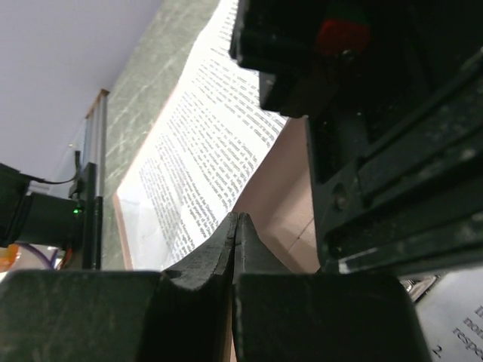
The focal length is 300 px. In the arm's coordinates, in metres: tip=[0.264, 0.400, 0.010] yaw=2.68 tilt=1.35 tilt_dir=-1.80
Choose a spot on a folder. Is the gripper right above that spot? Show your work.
Folder: at (279, 196)
Spot straight below the gripper: (258, 221)
Error right in the picture ≈ 0.014 m
Error up in the picture ≈ 0.010 m
Picture right, in the arm's axes = (cos(yaw), sin(yaw)) = (cos(2.68), sin(2.68)) = (-0.895, 0.445)
Picture up, in the arm's axes = (-sin(yaw), cos(yaw)) = (-0.445, -0.895)
Move = error right * picture right + error up * picture up = 0.014 * (-0.895, 0.445) + 0.010 * (-0.445, -0.895) = (-0.017, -0.003) m
Goal = tip + move = (0.264, 0.400) + (-0.017, -0.003) = (0.247, 0.397) m
Length of the move = sqrt((-0.017)^2 + (-0.003)^2) = 0.017 m
Lined up (within 0.02 m)? 0.017 < 0.02, so yes
